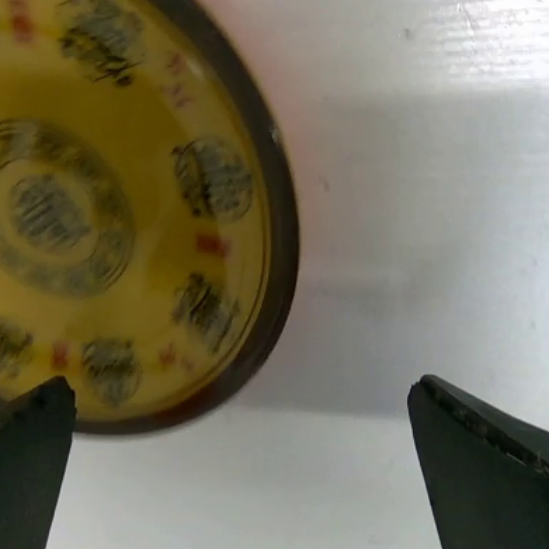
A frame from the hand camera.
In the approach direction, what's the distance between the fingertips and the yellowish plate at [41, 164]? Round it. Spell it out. Five centimetres
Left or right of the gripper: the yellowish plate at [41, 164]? Left
